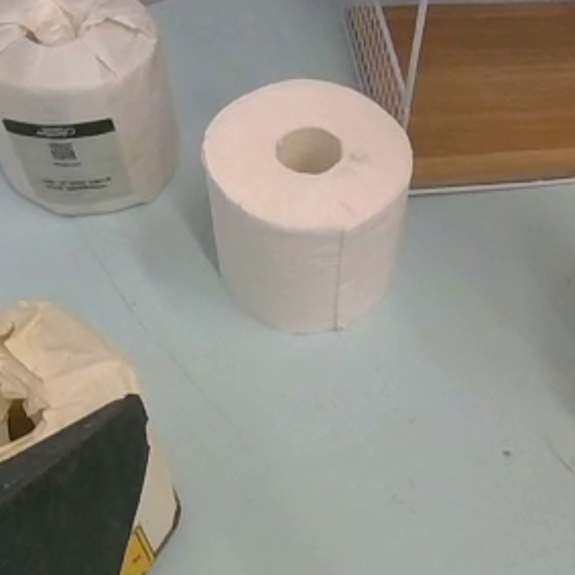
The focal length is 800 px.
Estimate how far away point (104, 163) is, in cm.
47.5
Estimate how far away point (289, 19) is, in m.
0.64
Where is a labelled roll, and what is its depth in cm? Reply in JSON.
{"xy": [7, 374], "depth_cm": 32.2}
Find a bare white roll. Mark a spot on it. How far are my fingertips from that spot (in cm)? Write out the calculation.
Where the fingertips would meet: at (372, 413), depth: about 14.9 cm
Bare white roll: at (305, 161), depth: about 44.7 cm
Ahead = object depth - fingertip depth = 44.7 - 14.9 = 29.8 cm
Right of the fingertips: about -4.1 cm
Down from the fingertips: about -10.6 cm
Distance = sqrt(ahead^2 + right^2 + down^2) = sqrt(29.8^2 + (-4.1)^2 + (-10.6)^2) = 31.9 cm
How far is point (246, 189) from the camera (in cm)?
40.9
